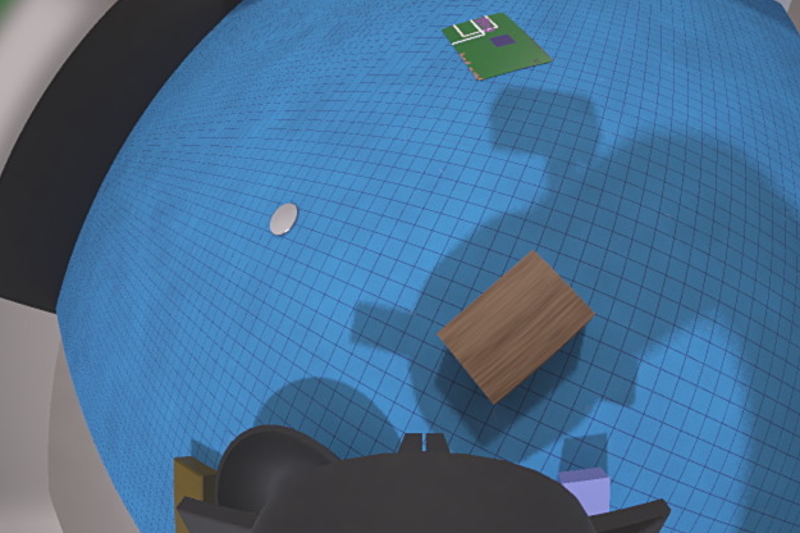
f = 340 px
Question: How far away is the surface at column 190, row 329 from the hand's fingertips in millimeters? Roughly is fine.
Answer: 196

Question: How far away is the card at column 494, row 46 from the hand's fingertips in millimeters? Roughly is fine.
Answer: 246

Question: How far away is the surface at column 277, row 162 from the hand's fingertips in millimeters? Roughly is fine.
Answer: 215

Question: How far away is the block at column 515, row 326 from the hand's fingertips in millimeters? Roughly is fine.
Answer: 53

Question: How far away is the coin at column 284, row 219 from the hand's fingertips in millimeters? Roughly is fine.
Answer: 157

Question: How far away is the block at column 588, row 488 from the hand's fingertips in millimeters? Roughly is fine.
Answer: 62

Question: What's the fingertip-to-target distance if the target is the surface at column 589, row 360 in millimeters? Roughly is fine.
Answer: 74

